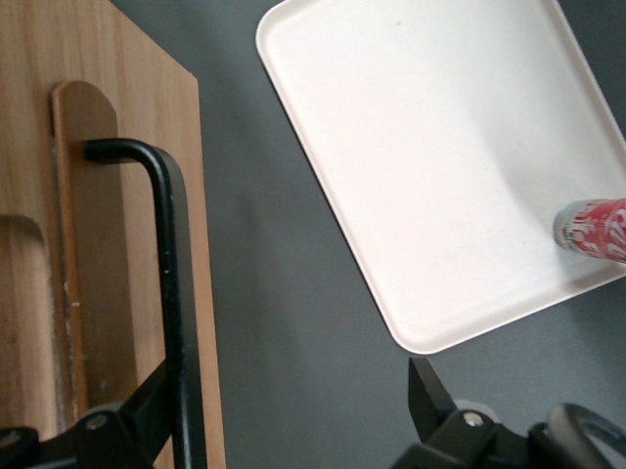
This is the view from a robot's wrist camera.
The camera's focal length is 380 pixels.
- What's the depth to pixel <453, 84> in metres?
- 0.370 metres
- Estimate depth: pixel <220, 41>. Give it in metres.
- 0.398 metres
- If I'm looking through this camera, how far away is pixel <511, 242> in metres?
- 0.372 metres
- Tell me the distance from the viewpoint to pixel <326, 401>. Give it in metres.
- 0.407 metres
- Determine whether pixel <101, 379> is positioned farther from the camera than pixel <364, 147>.
- no
- What distance is pixel <529, 351> from the camera at in metres?
- 0.376 metres
